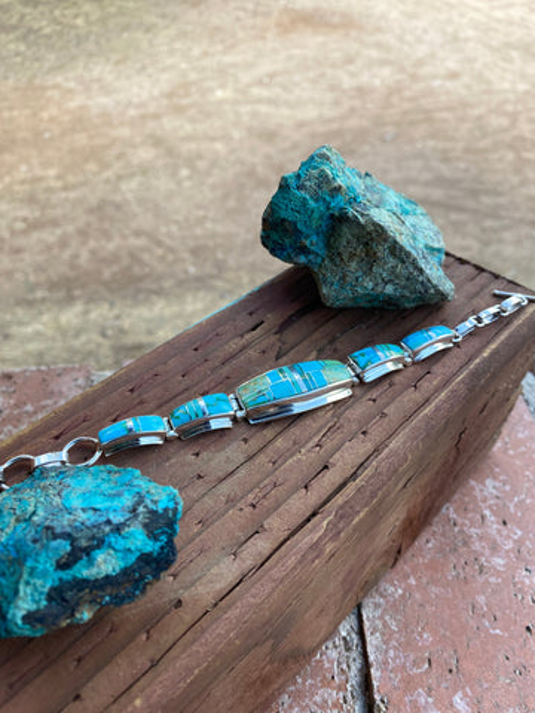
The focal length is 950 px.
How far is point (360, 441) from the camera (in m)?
0.288
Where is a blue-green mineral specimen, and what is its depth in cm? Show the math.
Pixel: (355, 236)
Edge pixels: (278, 187), (452, 296)
Apparent size = √((452 - 278)² + (296 - 187)²) = 205 px
Real size ≈ 6.8 cm
Depth = focal length · real size / apparent size = 950 · 6.8 / 205 = 31.5 cm
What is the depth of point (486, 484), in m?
0.378
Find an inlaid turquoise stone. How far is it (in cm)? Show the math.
Pixel: (292, 382)
Edge pixels: (238, 395), (348, 369)
Apparent size = √((348 - 238)² + (395 - 369)²) = 113 px
Real size ≈ 3.5 cm
Depth = focal length · real size / apparent size = 950 · 3.5 / 113 = 29.4 cm
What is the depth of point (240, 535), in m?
0.266
